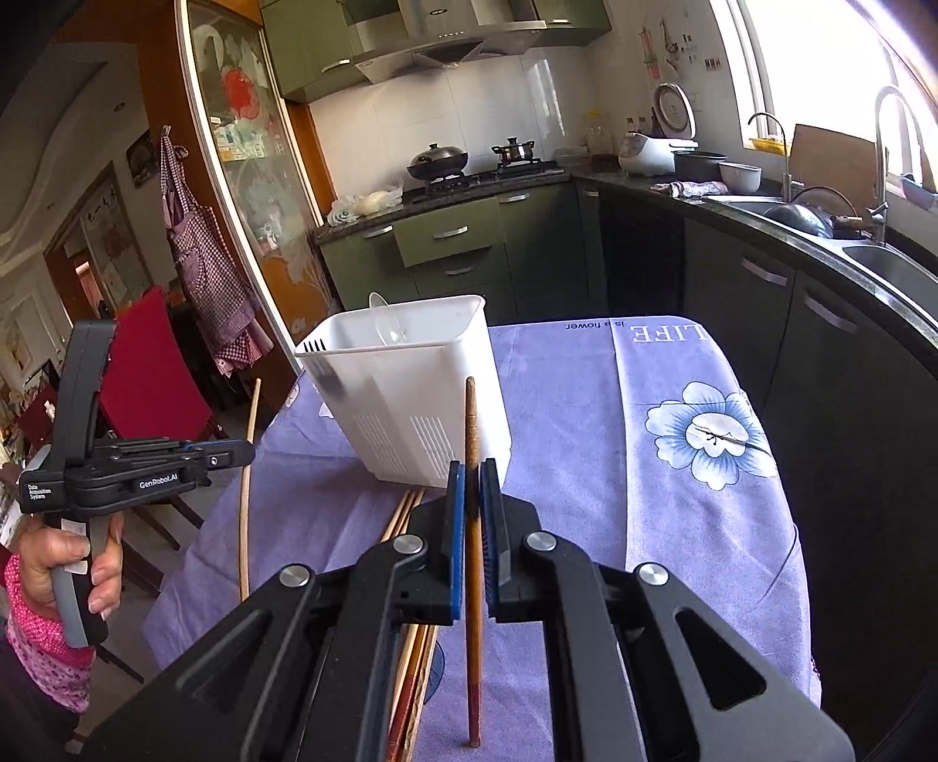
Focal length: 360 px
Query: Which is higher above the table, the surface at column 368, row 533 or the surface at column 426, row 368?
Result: It's the surface at column 426, row 368.
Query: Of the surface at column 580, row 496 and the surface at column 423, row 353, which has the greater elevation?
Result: The surface at column 423, row 353 is higher.
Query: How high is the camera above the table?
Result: It's 25.3 centimeters up.
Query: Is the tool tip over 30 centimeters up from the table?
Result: No
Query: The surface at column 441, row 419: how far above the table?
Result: It's 9.3 centimeters up.
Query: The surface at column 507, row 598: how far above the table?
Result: Its height is 17.7 centimeters.
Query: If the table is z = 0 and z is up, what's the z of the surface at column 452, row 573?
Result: Its height is 17.7 centimeters.
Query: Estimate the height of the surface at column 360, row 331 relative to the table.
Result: It's 14.0 centimeters up.
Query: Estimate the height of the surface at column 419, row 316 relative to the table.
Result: It's 14.6 centimeters up.
